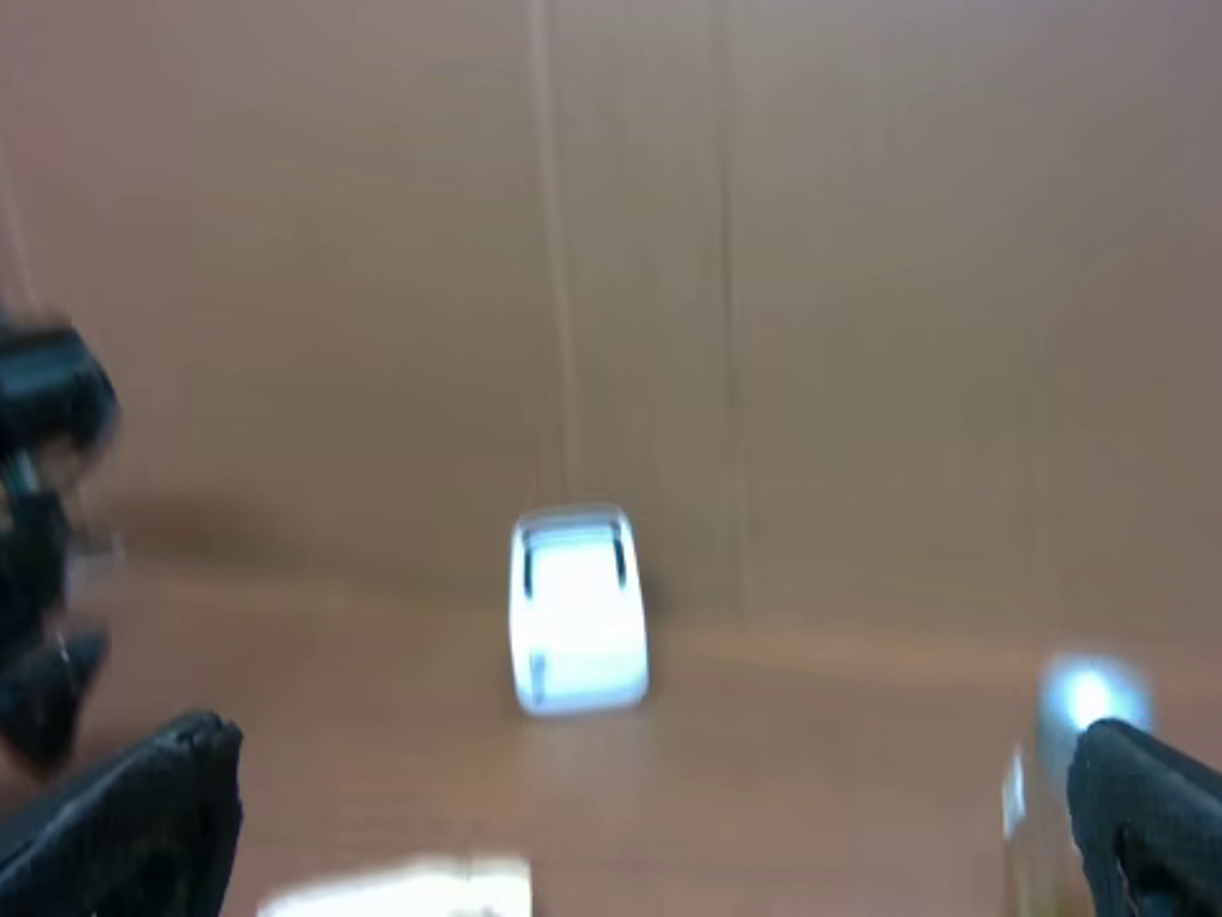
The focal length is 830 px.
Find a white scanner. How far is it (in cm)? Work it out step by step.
Position in the image: (576, 587)
Edges: (511, 614), (643, 603)
Size in pixels = √((643 − 511)² + (614 − 603)²) = 132 px
Physical size ≈ 8.8 cm
Distance from the camera = focal length × physical size ÷ size in pixels = 830 × 8.8 ÷ 132 = 55.3 cm
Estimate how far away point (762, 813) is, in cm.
43.0
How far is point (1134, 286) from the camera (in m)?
0.521
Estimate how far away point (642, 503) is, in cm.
67.8
